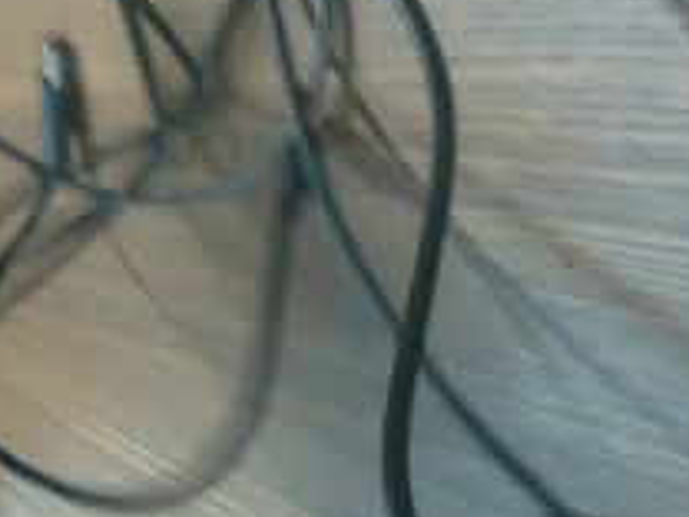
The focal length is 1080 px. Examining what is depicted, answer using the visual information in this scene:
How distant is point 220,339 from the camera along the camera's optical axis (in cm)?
32.7

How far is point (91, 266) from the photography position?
1.254ft

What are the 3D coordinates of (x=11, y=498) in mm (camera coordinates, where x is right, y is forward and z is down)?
(-190, 606, 136)

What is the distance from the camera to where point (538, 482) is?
0.237 m

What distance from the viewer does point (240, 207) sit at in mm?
287

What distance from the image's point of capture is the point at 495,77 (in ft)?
0.651

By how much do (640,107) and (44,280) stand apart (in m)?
0.301

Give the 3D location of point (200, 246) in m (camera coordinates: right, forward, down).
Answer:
(-0.043, 0.313, -0.004)

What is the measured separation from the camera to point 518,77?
19.4 cm

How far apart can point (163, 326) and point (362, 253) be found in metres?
0.121

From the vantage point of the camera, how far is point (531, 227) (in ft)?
0.681

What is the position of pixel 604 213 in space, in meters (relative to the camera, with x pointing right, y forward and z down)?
(0.045, 0.193, -0.008)

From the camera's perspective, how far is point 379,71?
0.222 meters

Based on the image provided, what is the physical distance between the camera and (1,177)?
42.2 centimetres
